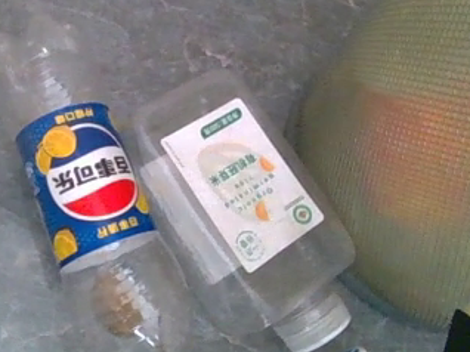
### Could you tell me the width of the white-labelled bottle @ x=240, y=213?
To fit around the white-labelled bottle @ x=240, y=213, the fingers should spread 9.0cm.

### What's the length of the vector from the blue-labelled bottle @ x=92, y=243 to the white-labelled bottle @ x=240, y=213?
Going straight from the blue-labelled bottle @ x=92, y=243 to the white-labelled bottle @ x=240, y=213 covers 8.5cm.

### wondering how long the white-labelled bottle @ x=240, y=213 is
The physical length of the white-labelled bottle @ x=240, y=213 comes to roughly 16.2cm.

